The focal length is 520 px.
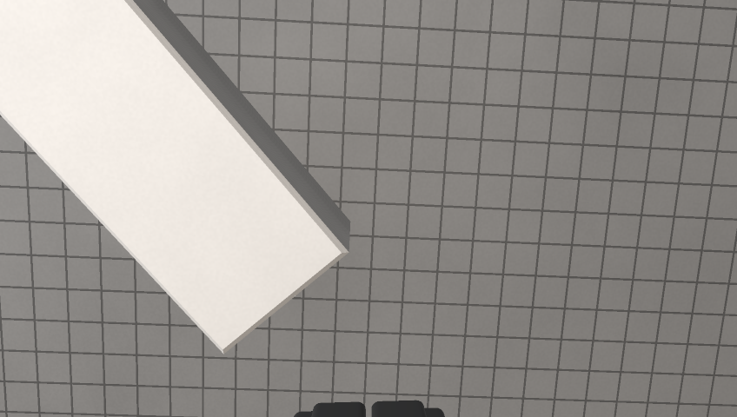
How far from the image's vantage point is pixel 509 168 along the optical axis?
14.2 centimetres

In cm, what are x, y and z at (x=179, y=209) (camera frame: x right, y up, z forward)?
(-3.8, 0.0, 10.4)

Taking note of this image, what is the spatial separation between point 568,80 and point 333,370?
0.103 meters

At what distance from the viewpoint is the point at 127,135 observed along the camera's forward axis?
0.332 ft

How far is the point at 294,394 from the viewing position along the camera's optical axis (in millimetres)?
150

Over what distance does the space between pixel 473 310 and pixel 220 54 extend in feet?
0.321

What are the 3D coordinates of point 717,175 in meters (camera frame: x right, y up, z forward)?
(0.096, 0.009, 0.143)

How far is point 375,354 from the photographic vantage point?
0.149 meters

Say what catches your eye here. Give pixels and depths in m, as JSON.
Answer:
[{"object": "block", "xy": [168, 156], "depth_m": 0.102}]

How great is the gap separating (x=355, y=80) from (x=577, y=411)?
0.115 metres

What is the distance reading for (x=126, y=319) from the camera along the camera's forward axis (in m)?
0.146

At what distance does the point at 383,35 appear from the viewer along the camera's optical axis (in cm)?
13.5

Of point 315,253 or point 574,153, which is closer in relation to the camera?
point 315,253

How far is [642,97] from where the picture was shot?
0.458 feet

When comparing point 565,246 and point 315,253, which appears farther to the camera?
point 565,246

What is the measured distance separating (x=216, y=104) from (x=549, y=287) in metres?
0.102

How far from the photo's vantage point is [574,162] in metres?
0.142
